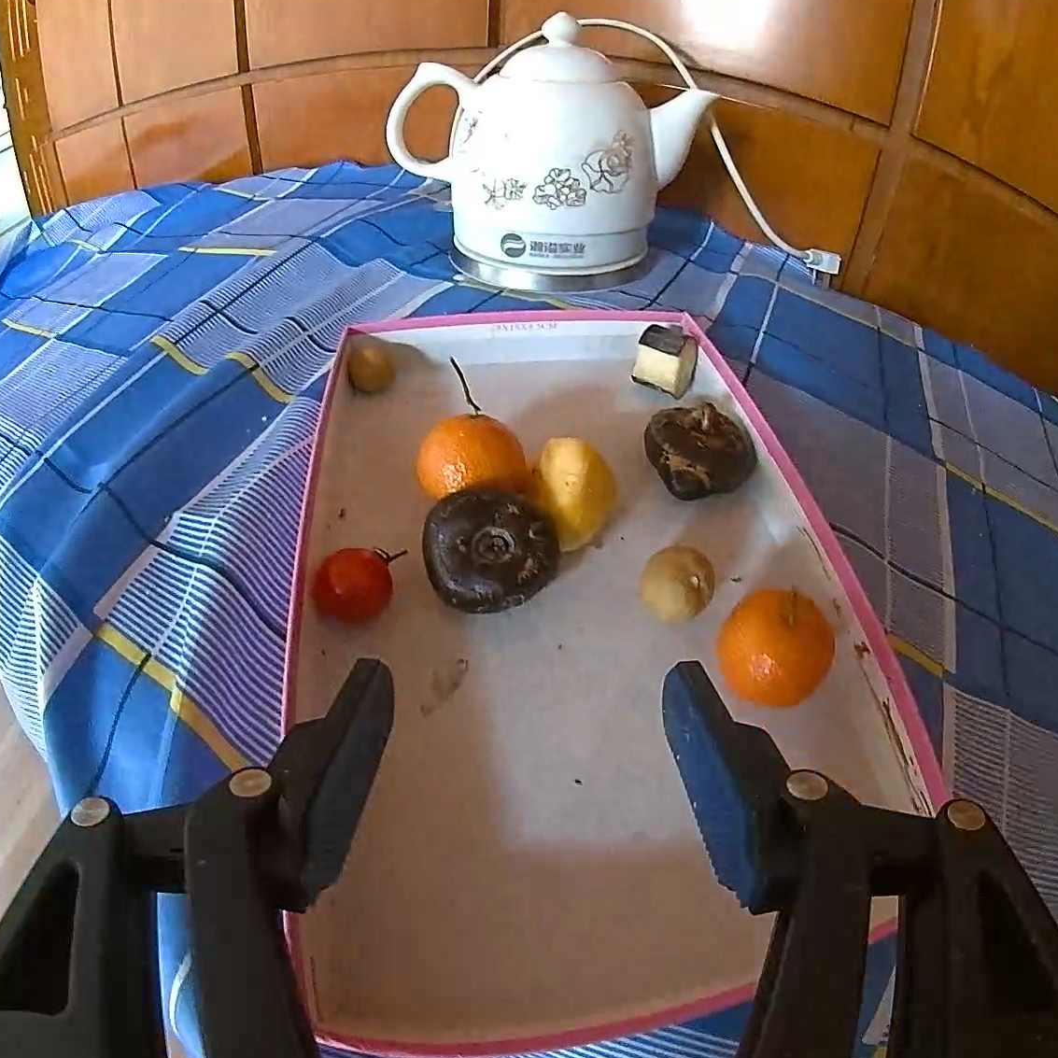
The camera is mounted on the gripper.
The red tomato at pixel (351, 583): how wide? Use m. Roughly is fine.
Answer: Approximately 0.03 m.
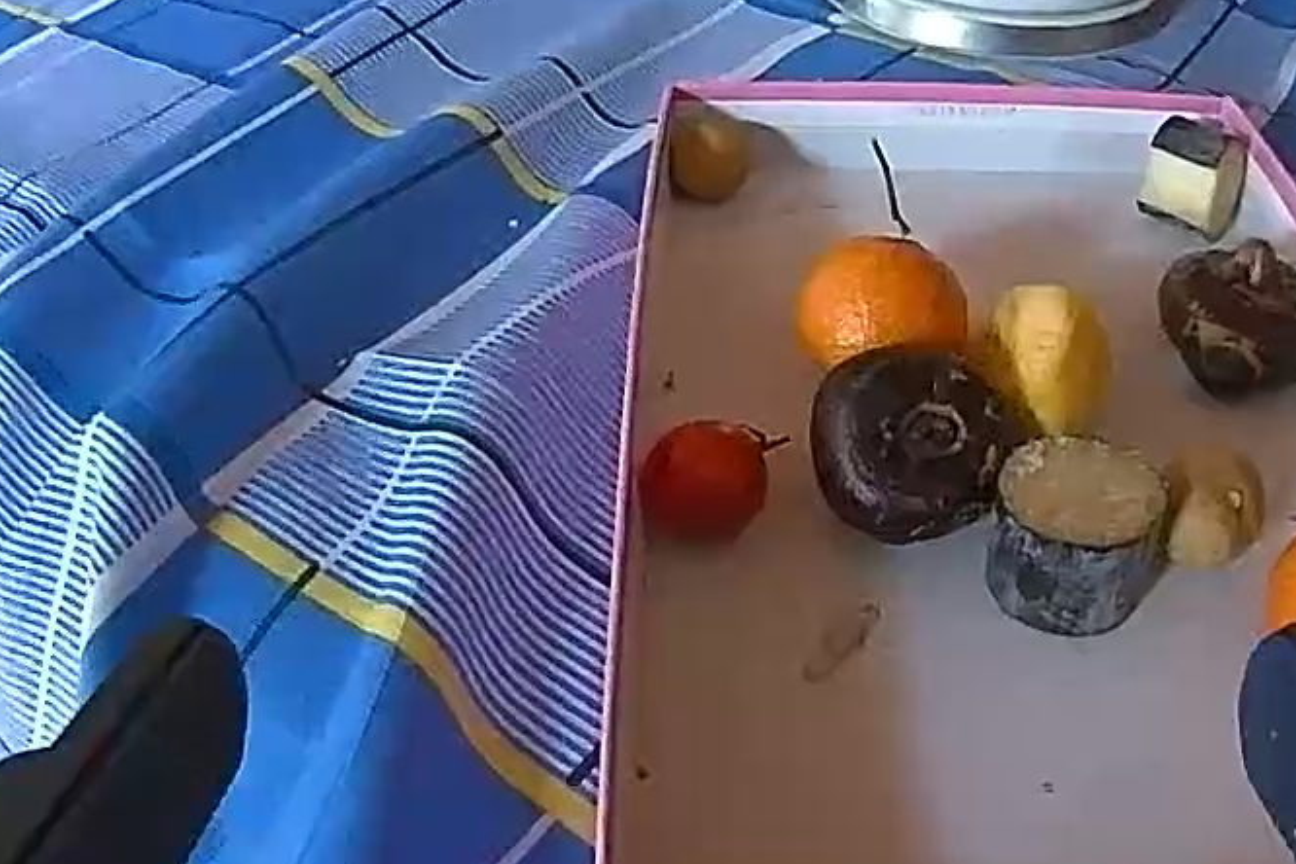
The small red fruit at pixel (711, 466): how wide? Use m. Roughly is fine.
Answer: Approximately 0.03 m.
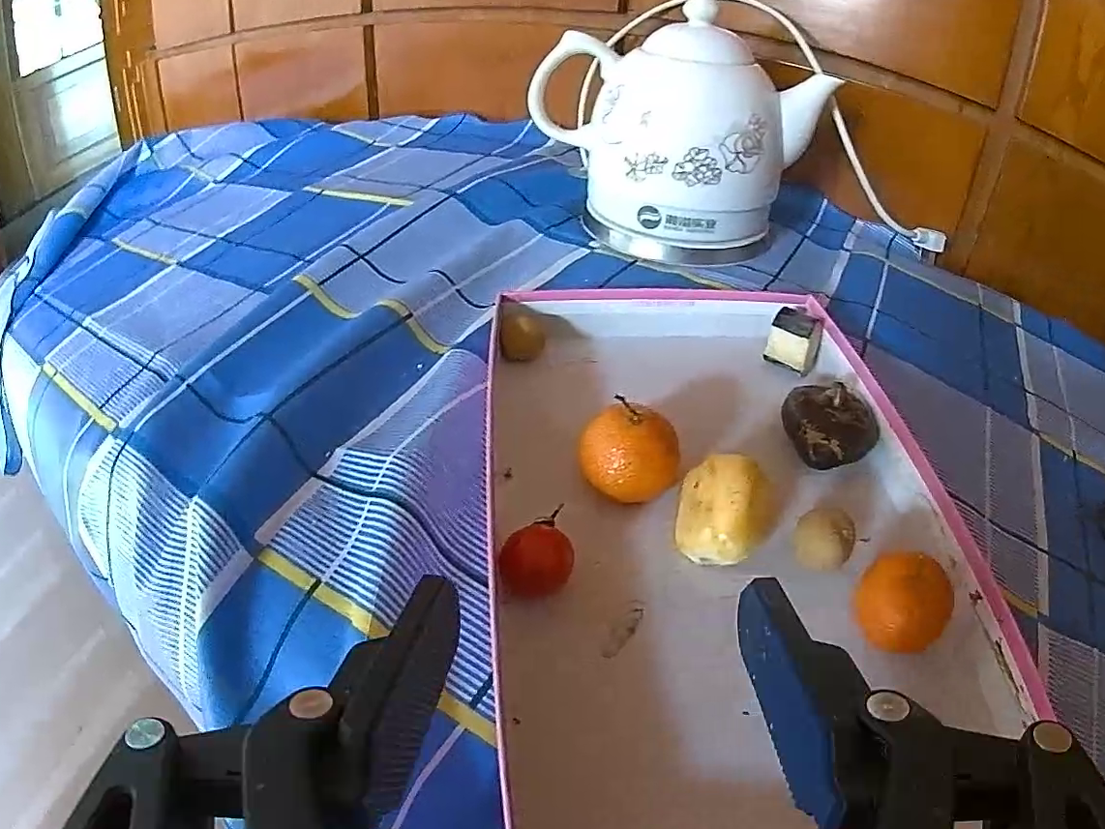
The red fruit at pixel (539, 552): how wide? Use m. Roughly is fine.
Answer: Approximately 0.03 m.
